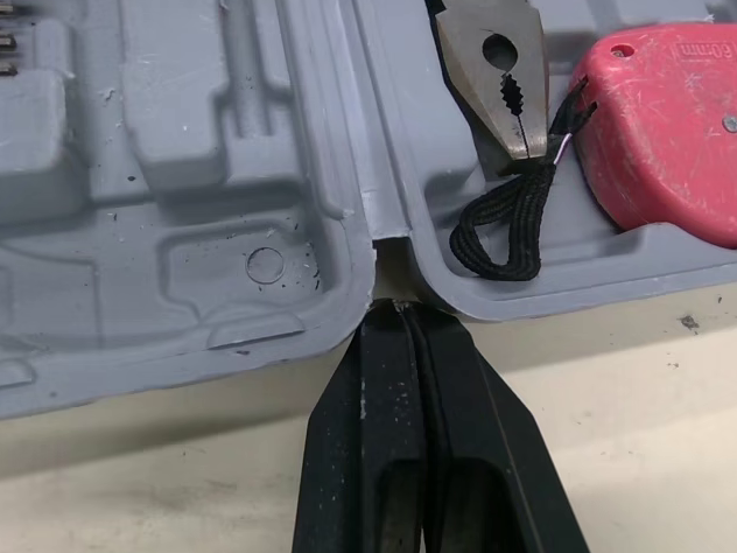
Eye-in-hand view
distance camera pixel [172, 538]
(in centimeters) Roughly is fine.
9
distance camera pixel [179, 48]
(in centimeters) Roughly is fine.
9
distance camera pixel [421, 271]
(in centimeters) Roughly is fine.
9
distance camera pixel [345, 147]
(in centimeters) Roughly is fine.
9
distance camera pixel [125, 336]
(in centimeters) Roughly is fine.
9
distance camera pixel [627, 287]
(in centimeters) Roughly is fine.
9
